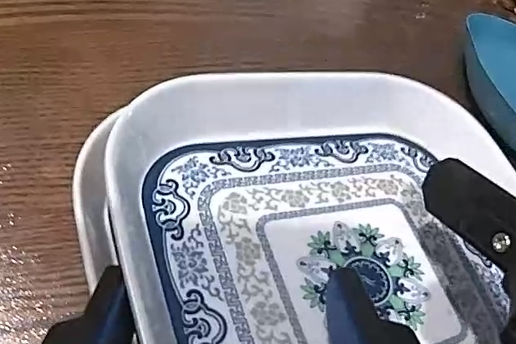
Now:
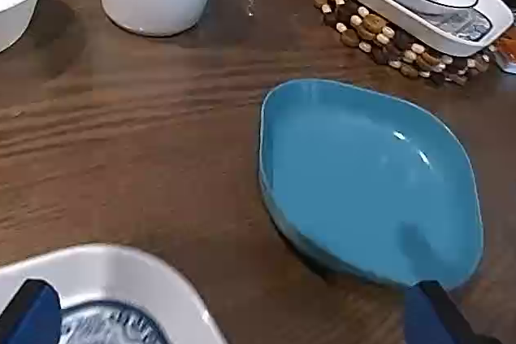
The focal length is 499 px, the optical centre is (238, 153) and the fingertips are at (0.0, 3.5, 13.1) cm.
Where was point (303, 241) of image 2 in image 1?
out of view
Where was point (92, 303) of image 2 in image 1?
[381, 135]
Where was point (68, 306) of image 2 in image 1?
[360, 134]
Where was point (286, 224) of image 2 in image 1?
[501, 114]
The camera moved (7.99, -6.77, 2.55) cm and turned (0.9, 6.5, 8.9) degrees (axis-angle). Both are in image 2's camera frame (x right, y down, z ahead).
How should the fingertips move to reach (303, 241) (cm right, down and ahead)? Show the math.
In image 1: out of view, so can't triangulate
Estimated depth ≈ 21.6 cm
Right of the camera = (x - centre x) * depth / focal length = (303 - 238) * 21.6 / 499 = 2.8 cm
Down from the camera = (y - centre y) * depth / focal length = (241 - 153) * 21.6 / 499 = 3.8 cm
From the fingertips = (right, down, depth) - fingertips = (2.8, 3.8, 21.6) - (0.0, 3.5, 13.1) = (2.8, 0.3, 8.5) cm
Between the fingers? no
